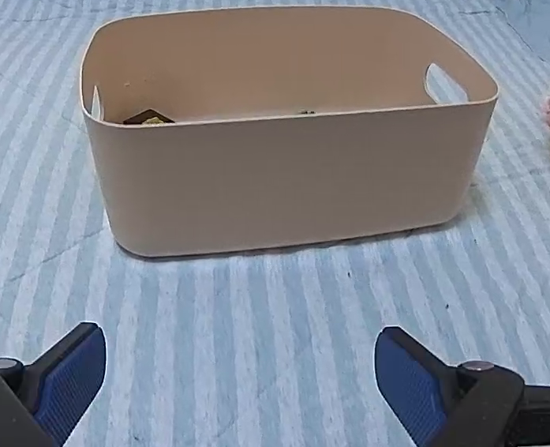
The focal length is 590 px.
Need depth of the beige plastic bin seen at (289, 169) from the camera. 14.7 inches
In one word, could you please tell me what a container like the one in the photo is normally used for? Storage
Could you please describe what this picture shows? A beige bin with cut-out handles sits on a blue and white striped cloth, with two dark gripper fingers with blue pads in the foreground.
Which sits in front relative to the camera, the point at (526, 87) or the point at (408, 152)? The point at (408, 152)
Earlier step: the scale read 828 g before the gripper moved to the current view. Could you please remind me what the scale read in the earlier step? The scale read 828 g.
